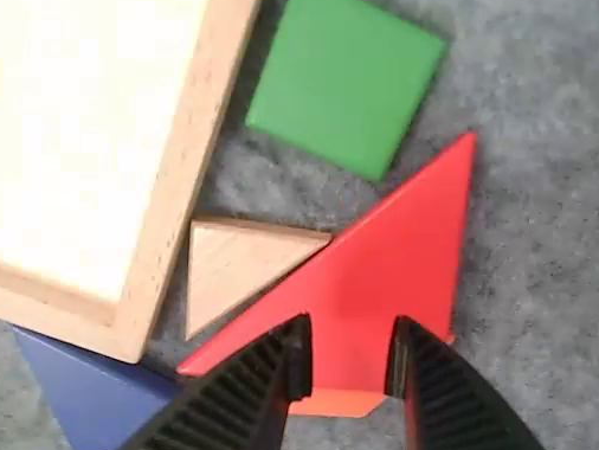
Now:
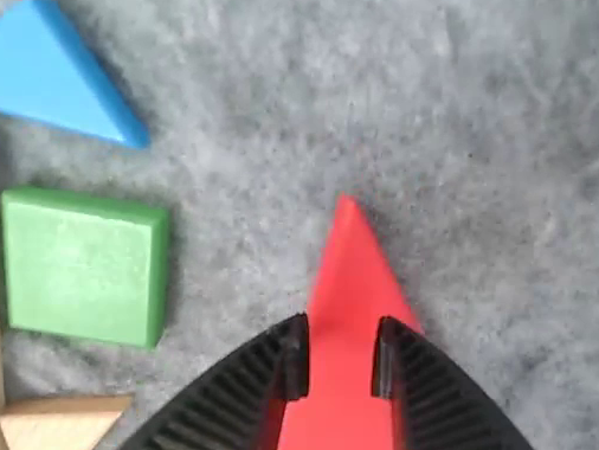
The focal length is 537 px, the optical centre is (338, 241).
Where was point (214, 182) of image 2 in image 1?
[495, 22]
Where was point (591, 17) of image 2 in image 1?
out of view
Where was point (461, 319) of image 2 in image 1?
out of view
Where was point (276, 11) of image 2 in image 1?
out of view
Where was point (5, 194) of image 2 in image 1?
out of view
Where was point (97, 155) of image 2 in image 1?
out of view
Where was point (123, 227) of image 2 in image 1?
[407, 41]
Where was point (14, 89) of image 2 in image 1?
out of view
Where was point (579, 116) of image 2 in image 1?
out of view
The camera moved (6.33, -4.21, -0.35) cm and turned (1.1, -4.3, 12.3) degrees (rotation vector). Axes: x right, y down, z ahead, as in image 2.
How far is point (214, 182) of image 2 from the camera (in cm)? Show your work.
In image 1: (495, 22)
Lens distortion: small
With the camera's turn undone = (495, 22) rotated by (-1.1, 4.3, -12.3) degrees = (488, -4)
Parallax in x = 488 - 214 = 274 px
Pixels from centre = 488 - 338 = 150 px
Depth = (focal length * move right - pixels from centre * move ahead) / parallax = (537 * 6.33 - 150 * (-0.35)) / 274 = (3399.21 - (-52.5)) / 274 = 3451.71 / 274 = 12.6 cm
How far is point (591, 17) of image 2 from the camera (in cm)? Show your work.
In image 1: out of view, so can't triangulate
Depth by eye ~ 11.1 cm
